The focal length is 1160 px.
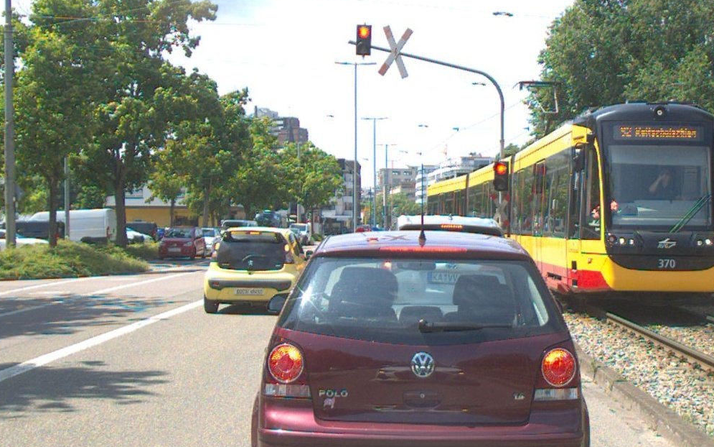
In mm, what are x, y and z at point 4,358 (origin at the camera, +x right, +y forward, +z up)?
(-3977, 13362, -1451)

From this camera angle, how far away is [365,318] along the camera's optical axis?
5.58 m

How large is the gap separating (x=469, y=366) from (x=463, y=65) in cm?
2546

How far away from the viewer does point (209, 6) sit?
52856mm

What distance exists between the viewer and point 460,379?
516 cm

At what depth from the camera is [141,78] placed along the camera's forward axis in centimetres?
5117

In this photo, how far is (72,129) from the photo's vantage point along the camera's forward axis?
40.3 m

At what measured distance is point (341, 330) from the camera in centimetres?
534

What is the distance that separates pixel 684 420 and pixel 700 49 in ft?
206

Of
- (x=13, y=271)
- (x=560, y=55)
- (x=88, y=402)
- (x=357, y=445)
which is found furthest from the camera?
(x=560, y=55)

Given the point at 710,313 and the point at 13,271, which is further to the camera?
the point at 13,271

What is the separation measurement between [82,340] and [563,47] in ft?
195

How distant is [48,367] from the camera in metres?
12.4

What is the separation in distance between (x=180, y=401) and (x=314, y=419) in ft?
16.9

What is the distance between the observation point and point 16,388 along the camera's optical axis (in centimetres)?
1082

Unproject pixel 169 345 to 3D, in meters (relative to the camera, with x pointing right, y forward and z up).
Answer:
(-2.36, 14.79, -1.47)

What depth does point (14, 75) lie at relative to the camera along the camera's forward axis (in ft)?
135

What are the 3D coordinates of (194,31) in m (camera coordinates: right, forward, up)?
(-7.25, 52.37, 8.19)

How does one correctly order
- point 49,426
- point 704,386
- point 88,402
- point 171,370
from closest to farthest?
point 49,426, point 88,402, point 704,386, point 171,370

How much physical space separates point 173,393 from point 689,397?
4.77 meters

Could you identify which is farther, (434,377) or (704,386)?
(704,386)

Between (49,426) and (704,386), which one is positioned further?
(704,386)

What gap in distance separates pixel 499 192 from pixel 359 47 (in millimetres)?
5053
